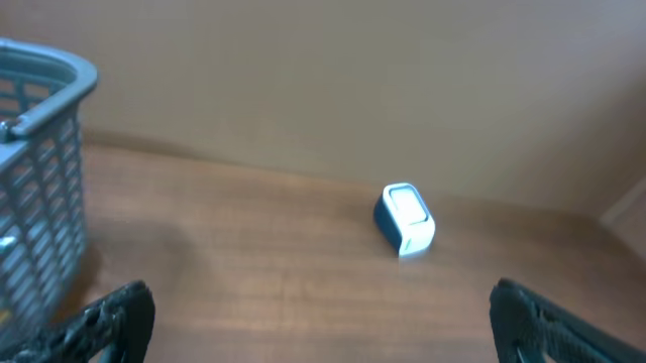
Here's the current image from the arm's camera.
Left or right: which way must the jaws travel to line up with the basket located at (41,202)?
I'm going with left.
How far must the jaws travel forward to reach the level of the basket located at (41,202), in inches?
Estimated 7.6 inches.
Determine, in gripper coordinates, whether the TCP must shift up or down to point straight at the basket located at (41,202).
Shift down.
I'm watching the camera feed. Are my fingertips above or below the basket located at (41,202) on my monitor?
The fingertips appear below the basket located at (41,202) in the frame.
